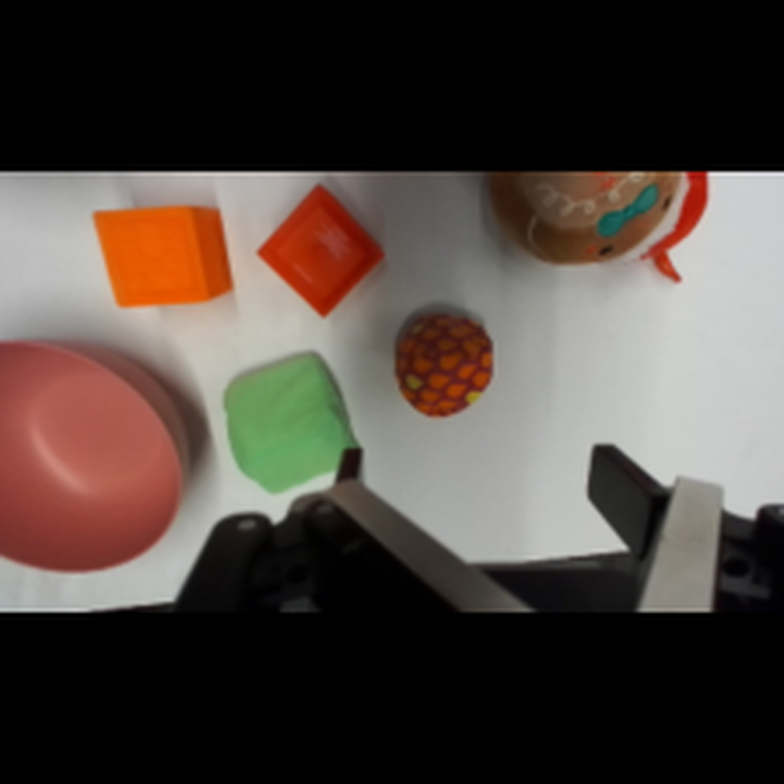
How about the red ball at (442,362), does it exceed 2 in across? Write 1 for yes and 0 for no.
1
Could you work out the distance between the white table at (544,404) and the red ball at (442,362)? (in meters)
approx. 0.12 m
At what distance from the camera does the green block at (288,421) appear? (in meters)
approx. 0.30 m
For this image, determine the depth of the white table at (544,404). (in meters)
approx. 0.34 m
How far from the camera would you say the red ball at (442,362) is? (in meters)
approx. 0.27 m
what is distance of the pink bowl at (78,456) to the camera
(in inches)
approx. 13 in
